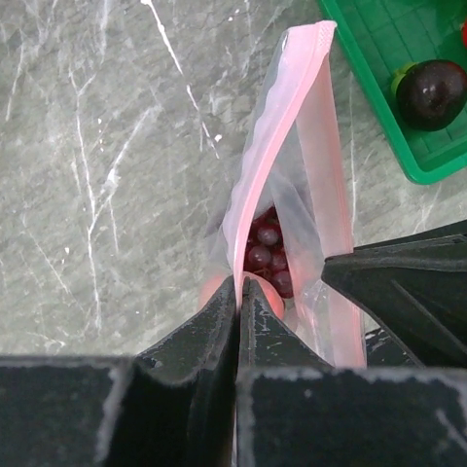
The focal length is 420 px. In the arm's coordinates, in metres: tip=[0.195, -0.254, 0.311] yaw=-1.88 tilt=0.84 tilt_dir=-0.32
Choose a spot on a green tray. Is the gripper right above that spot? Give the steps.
Green tray: at (393, 31)
Spot straight below the gripper: (252, 240)
Gap right in the picture ≈ 0.142 m
Gap up in the picture ≈ 0.215 m
Picture right, in the arm's axes = (cos(yaw), sin(yaw)) = (cos(-1.88), sin(-1.88)) = (-0.304, -0.953)
Picture up, in the arm's axes = (-sin(yaw), cos(yaw)) = (0.953, -0.304)
Move = gap right * picture right + gap up * picture up = 0.142 * (-0.304, -0.953) + 0.215 * (0.953, -0.304) = (0.162, -0.201) m
New position = tip + move = (0.195, -0.254) + (0.162, -0.201) = (0.357, -0.455) m
Distance to move = sqrt(0.162^2 + (-0.201)^2) = 0.258 m
Lined up (within 0.02 m)? 0.258 >= 0.02, so no
